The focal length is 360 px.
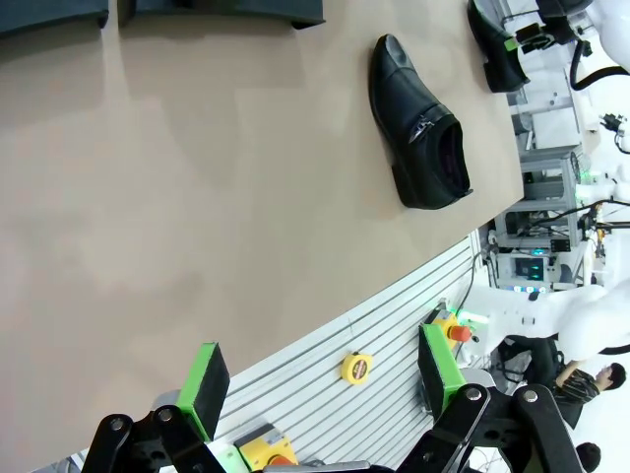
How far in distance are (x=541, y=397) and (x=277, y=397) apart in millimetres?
539

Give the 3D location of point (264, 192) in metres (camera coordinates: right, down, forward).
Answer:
(-0.059, -0.055, 0.385)

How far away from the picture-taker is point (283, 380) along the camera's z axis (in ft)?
1.86

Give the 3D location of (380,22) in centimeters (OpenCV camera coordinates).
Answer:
(10.2, -36.0, 50.2)

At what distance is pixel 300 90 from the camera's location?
41.1cm

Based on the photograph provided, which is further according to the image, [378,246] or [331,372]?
[331,372]

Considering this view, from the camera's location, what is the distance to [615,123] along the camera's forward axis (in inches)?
71.08

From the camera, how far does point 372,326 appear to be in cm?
69.5

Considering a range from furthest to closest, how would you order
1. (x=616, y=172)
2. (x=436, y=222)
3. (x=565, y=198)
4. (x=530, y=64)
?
(x=530, y=64)
(x=616, y=172)
(x=565, y=198)
(x=436, y=222)

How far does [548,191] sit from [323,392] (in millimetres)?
2694

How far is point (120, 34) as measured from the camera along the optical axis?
274 millimetres

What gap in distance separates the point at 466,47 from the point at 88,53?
2.476ft

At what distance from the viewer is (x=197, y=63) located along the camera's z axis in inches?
12.93

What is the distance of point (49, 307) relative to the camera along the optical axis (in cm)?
24.8

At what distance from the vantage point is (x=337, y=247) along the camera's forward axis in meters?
0.45

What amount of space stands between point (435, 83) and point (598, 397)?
352.1cm

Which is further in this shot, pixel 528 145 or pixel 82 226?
pixel 528 145

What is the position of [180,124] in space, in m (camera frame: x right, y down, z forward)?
(-0.136, -0.117, 0.323)

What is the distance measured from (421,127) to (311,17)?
20.7 centimetres

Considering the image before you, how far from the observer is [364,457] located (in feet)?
2.31

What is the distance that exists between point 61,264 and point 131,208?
84mm

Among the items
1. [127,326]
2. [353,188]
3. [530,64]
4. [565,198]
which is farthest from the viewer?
[530,64]
